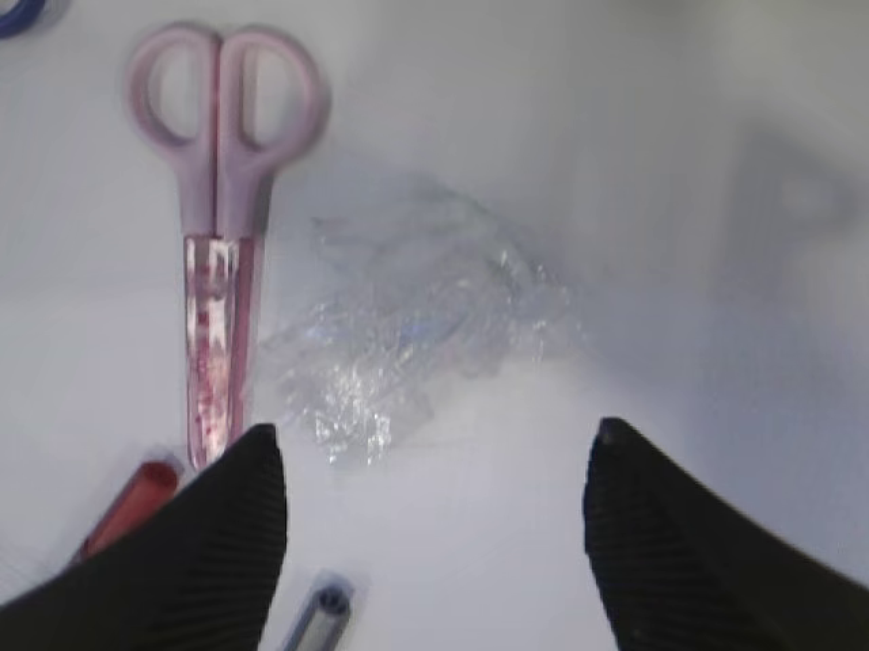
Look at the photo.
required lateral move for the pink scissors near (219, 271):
left
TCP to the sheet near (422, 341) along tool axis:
7 centimetres
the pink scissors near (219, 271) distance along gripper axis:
7 centimetres
